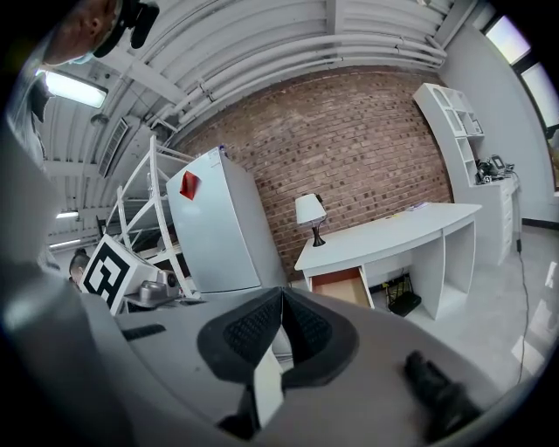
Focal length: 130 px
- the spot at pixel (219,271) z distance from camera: 745 mm
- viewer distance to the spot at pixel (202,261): 764 mm
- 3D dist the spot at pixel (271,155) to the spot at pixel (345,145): 740 mm
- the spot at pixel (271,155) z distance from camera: 1250 mm
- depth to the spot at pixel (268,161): 1260 mm
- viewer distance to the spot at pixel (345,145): 1105 mm
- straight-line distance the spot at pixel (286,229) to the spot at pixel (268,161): 709 mm
